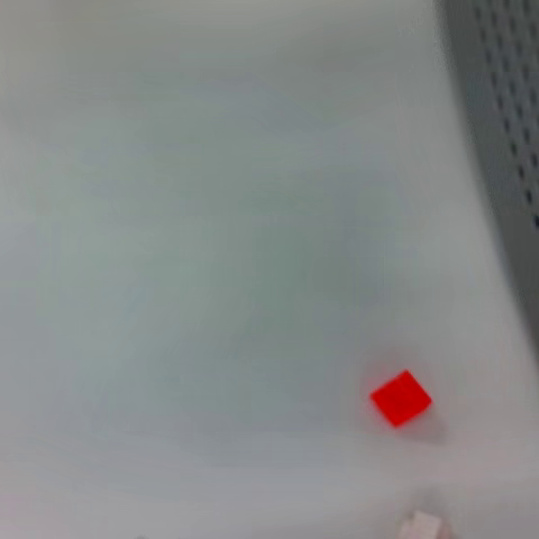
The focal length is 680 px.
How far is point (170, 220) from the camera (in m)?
0.298
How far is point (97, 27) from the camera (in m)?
0.327
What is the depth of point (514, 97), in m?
0.258
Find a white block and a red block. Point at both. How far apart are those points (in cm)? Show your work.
White block: at (423, 523), depth ~ 25.6 cm
Red block: at (401, 398), depth ~ 27.1 cm
Gap across the image ~ 4.4 cm
Depth gap = 27.1 - 25.6 = 1.5 cm
Total distance = sqrt(gap across the image**2 + depth gap**2) = sqrt(4.4**2 + 1.5**2) = 4.6 cm
